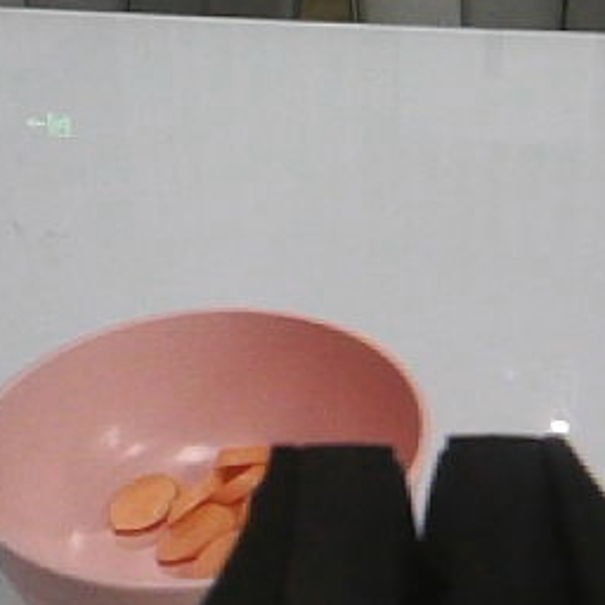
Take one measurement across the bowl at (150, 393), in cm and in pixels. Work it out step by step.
Real size ~ 13.1 cm
Edge pixels: (7, 575), (347, 331)
Apparent size = sqrt((347 - 7)**2 + (575 - 331)**2) = 418 px
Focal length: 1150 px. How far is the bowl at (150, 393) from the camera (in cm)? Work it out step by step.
Depth = focal length * real size / apparent size = 1150 * 13.1 / 418 = 36.0 cm
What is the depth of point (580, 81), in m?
0.782
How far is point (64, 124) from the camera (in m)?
0.713
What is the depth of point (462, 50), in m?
0.840
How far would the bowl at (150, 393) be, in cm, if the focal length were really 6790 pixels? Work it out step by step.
Depth = focal length * real size / apparent size = 6790 * 13.1 / 418 = 212.8 cm
